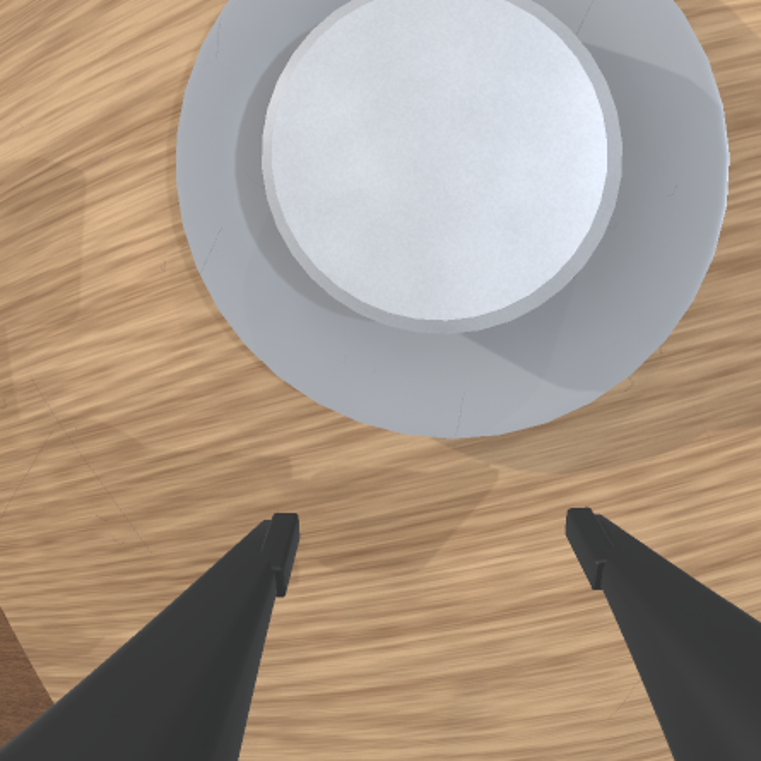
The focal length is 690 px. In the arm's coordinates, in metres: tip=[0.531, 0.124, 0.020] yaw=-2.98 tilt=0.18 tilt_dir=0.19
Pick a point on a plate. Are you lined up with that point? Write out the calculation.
Plate: at (524, 351)
Where the gripper would land: (453, 450)
Gap right in the image ≈ 0.020 m
Gap up in the image ≈ 0.033 m
Image right, in the arm's axes = (cos(yaw), sin(yaw)) = (cos(-2.98), sin(-2.98)) = (-0.987, -0.161)
Image up, in the arm's axes = (-sin(yaw), cos(yaw)) = (0.161, -0.987)
Move = gap right × image right + gap up × image up = 0.020 × (-0.987, -0.161) + 0.033 × (0.161, -0.987) = (-0.014, -0.036) m
Goal = tip + move = (0.531, 0.124) + (-0.014, -0.036) = (0.517, 0.088) m
Length of the move = √((-0.014)² + (-0.036)²) = 0.039 m
Lined up (within 0.02 m)? 0.039 ≥ 0.02, so no
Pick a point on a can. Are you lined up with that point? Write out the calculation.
Can: at (442, 154)
Where the gripper would land: (453, 450)
Gap right in the image ≈ 0.001 m
Gap up in the image ≈ 0.084 m
Image right, in the arm's axes = (cos(yaw), sin(yaw)) = (cos(-2.98), sin(-2.98)) = (-0.987, -0.161)
Image up, in the arm's axes = (-sin(yaw), cos(yaw)) = (0.161, -0.987)
Move = gap right × image right + gap up × image up = 0.001 × (-0.987, -0.161) + 0.084 × (0.161, -0.987) = (0.013, -0.083) m
Goal = tip + move = (0.531, 0.124) + (0.013, -0.083) = (0.544, 0.041) m
Length of the move = √(0.013² + (-0.083)²) = 0.084 m
Lined up (within 0.02 m)? 0.084 ≥ 0.02, so no
